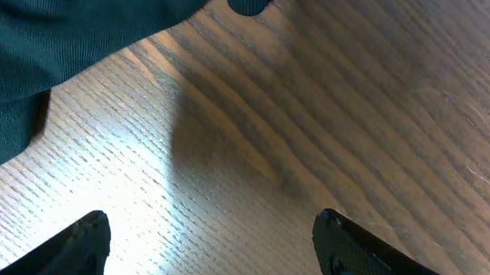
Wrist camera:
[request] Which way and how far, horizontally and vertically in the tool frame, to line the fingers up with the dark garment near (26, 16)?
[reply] 7.5 centimeters to the left, 5.8 centimeters up
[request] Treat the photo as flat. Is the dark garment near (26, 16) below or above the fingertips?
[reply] above
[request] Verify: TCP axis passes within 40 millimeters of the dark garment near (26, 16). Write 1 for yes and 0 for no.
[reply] 0
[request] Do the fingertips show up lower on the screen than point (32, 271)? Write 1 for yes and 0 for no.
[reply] 0
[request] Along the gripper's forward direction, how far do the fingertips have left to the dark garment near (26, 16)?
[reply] about 5.5 centimeters
